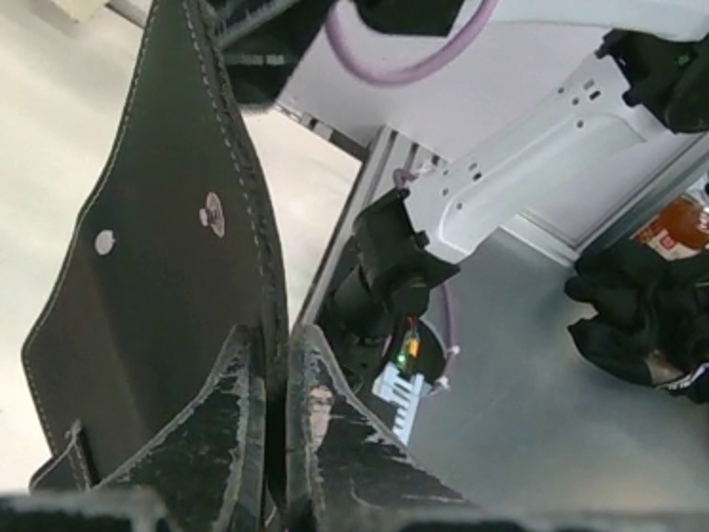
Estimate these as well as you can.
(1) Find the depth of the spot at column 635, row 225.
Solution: 99.4 centimeters
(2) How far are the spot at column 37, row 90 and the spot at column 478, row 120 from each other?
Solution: 49.6 centimeters
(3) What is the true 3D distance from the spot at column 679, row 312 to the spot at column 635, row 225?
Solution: 11.4 centimeters
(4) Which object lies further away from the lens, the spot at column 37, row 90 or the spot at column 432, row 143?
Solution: The spot at column 432, row 143
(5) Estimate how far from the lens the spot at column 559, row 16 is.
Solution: 48.5 centimeters
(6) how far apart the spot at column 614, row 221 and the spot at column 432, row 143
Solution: 23.6 centimeters
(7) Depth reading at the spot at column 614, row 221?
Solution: 100.7 centimeters
